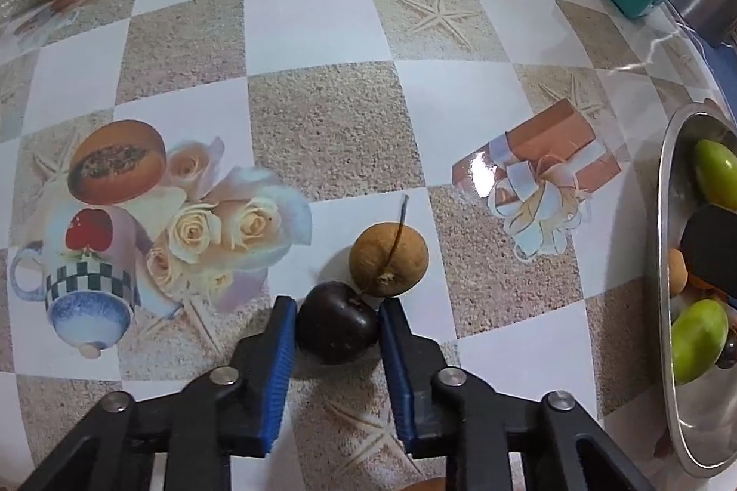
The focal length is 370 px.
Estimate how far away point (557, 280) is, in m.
0.136
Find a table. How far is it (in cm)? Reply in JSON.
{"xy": [327, 41], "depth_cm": 16.0}
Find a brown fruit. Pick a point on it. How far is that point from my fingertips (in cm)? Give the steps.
Where the fingertips would meet: pixel (332, 305), depth ≈ 13.1 cm
Brown fruit: pixel (389, 259), depth ≈ 11.1 cm
Forward = object depth - fingertip depth = 11.1 - 13.1 = -2.0 cm
Right of the fingertips ≈ 1.7 cm
Down from the fingertips ≈ -2.0 cm
Straight-line distance = sqrt(forward^2 + right^2 + down^2) = sqrt((-2.0)^2 + 1.7^2 + (-2.0)^2) = 3.3 cm
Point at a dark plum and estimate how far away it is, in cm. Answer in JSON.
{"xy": [336, 323], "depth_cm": 11.0}
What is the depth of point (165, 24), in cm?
16.2
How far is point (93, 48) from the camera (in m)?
0.157
